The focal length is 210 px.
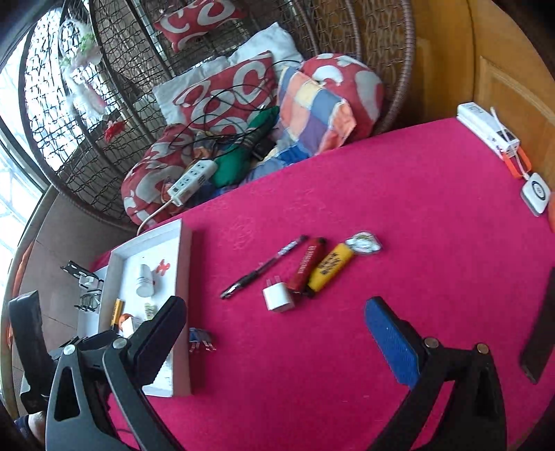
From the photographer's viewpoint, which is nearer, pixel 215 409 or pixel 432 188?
pixel 215 409

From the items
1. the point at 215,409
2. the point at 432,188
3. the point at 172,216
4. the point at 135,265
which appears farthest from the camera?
the point at 172,216

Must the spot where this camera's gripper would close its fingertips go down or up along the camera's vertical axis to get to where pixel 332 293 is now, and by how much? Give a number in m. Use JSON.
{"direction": "down", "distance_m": 0.035}

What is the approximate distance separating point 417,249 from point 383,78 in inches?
15.08

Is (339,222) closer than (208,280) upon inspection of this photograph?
Yes

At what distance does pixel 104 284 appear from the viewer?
364 millimetres

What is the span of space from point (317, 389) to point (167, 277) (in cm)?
31.4

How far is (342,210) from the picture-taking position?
0.965 ft

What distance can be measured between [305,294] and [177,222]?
26.7 centimetres

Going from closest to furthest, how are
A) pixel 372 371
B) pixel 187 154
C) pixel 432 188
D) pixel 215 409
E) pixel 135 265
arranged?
pixel 372 371
pixel 215 409
pixel 432 188
pixel 135 265
pixel 187 154

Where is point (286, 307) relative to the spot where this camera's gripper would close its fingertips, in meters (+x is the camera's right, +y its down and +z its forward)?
(0.012, 0.052, 0.116)

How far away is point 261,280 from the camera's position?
28.8cm

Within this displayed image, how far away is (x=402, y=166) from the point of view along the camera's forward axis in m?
0.29

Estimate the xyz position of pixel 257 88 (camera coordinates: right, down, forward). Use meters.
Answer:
(-0.059, -0.480, 0.586)

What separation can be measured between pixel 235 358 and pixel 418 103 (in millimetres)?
732

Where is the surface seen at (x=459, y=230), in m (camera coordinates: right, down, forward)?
(0.246, -0.005, 0.207)

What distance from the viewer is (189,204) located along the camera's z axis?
0.48 meters

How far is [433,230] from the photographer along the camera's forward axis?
22.5 cm

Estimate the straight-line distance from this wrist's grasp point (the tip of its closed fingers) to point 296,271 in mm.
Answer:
128

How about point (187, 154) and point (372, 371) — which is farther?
point (187, 154)

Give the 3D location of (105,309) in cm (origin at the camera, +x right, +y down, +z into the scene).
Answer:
(-38.2, 17.0, 34.2)

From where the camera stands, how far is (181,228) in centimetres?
35.0

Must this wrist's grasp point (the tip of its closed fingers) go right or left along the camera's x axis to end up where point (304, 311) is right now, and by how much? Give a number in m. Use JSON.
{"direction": "right", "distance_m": 0.034}

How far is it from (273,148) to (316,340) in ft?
1.45

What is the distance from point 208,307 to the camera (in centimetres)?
29.5

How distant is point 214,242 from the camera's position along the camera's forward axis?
35.6 centimetres

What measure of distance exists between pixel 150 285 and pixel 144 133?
0.62 meters
